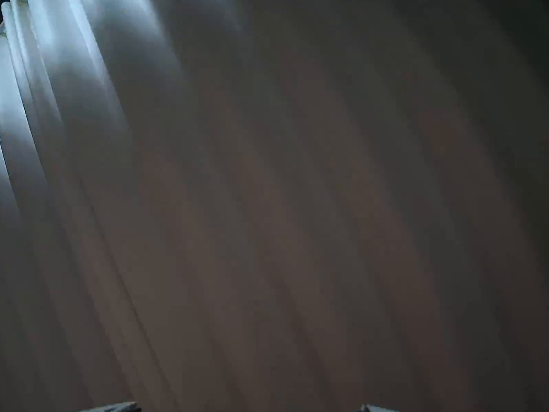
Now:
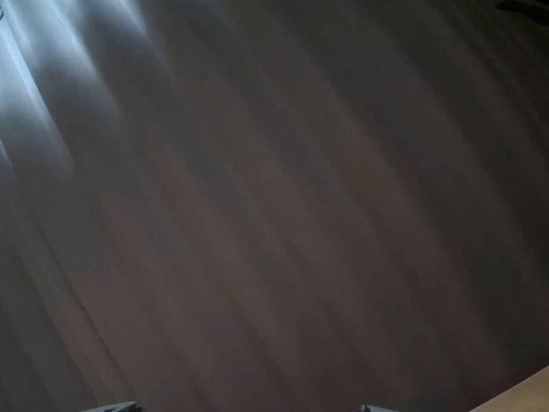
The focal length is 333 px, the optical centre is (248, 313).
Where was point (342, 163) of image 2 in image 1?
[434, 150]
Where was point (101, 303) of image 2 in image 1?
[142, 280]
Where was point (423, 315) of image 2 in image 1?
[507, 340]
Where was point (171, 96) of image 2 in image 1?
[241, 59]
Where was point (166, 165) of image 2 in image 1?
[228, 135]
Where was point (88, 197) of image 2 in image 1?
[140, 164]
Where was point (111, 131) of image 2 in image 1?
[171, 94]
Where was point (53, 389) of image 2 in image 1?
[83, 364]
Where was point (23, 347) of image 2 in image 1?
[58, 316]
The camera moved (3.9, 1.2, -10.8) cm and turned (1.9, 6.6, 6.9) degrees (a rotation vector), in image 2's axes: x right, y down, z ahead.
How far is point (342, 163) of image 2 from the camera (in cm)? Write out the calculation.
Same point in image 1: (434, 150)
Lens distortion: too large to triangulate
Depth ≈ 83.3 cm
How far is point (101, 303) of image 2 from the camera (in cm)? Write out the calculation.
Same point in image 1: (142, 280)
Lens distortion: small
Corrected for the turn = (142, 280) rotated by (-1.9, -6.6, -6.9) degrees = (96, 306)
Parallax in x = 96 - 101 = -5 px, too small to triangulate
Depth ≈ 107.7 cm
